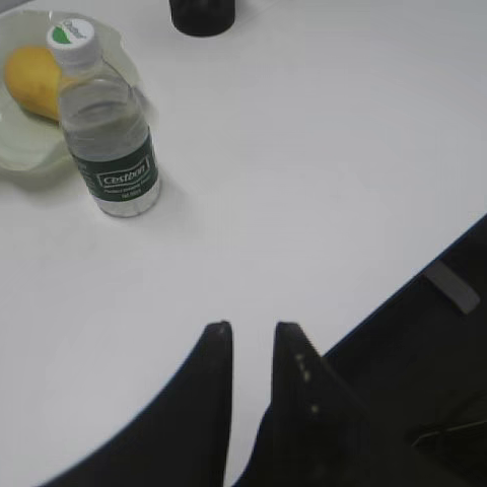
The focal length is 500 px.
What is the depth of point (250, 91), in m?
0.530
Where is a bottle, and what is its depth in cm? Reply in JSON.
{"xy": [106, 131], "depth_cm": 36.1}
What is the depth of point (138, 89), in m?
0.534
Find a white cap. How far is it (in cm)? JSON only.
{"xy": [72, 41], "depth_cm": 31.2}
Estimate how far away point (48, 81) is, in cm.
46.9
